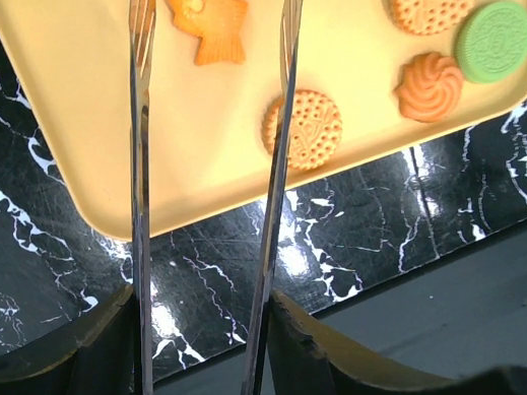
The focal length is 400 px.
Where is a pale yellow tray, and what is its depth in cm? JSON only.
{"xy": [65, 46], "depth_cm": 22.7}
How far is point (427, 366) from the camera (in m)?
0.316
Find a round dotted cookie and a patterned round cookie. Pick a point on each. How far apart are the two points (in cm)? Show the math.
Round dotted cookie: pixel (419, 17), depth ~ 22.7 cm
Patterned round cookie: pixel (493, 43), depth ~ 23.7 cm
Offset across the image ~ 5.1 cm
Depth offset = 23.7 - 22.7 = 1.0 cm
Distance = sqrt(offset across the image**2 + depth offset**2) = sqrt(5.1**2 + 1.0**2) = 5.2 cm
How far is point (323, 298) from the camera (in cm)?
29.4
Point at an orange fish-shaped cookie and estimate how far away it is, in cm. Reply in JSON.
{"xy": [213, 20], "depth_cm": 21.9}
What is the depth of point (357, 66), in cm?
24.4
